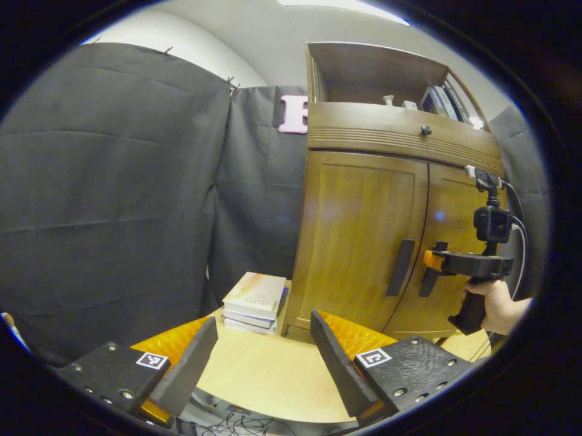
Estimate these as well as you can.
Input: How much greater is the camera distance to the surface at <174, 278> than to the surface at <308, 286> in millimeters? Number only.
Output: 302
Input: Need depth of the surface at <178, 262> from the camera. [millimeters] Number only.
Output: 800
Input: What depth would a depth sensor at the camera report for the surface at <411, 300> in millimeters? Number only.
Output: 385
Input: closer one? the surface at <215, 188> / the surface at <119, 276>
Output: surface at <119, 276>
Input: Give me the depth of the surface at <317, 200>. [millimeters] Number only.
Output: 446
